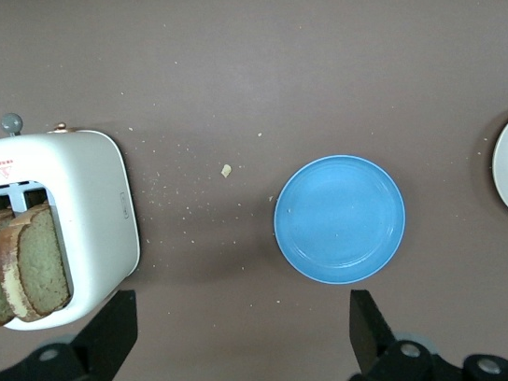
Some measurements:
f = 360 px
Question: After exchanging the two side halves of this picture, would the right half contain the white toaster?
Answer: yes

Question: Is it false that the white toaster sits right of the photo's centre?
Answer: yes

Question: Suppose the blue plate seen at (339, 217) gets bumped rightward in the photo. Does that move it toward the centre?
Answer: no

